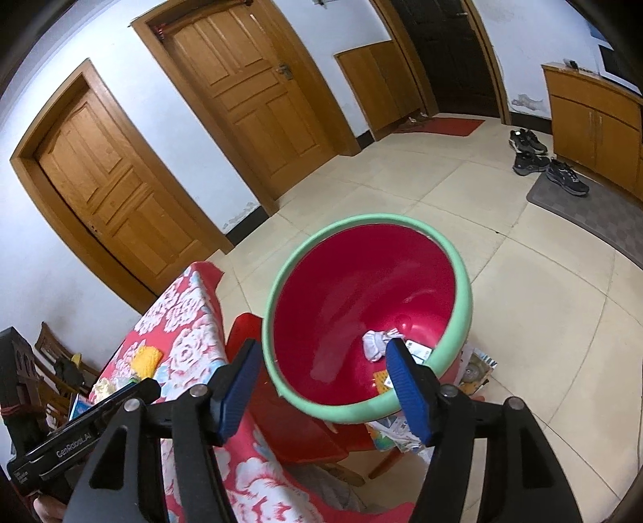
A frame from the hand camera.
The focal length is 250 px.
how far between the surface at (270,489) and the surface at (208,286) -> 41.2 centimeters
which of the surface at (485,379) and the surface at (443,104) does the camera see from farther away -> the surface at (443,104)
Okay, the surface at (141,344) versus the surface at (346,90): which one's closer to the camera? -> the surface at (141,344)
Distance of the surface at (208,286) from the lens? -> 46.6 centimeters
How far back from the lens is the surface at (270,489)? -> 13.1 centimeters
So how far is the surface at (175,225) from the surface at (485,379)? -> 207.2 centimeters
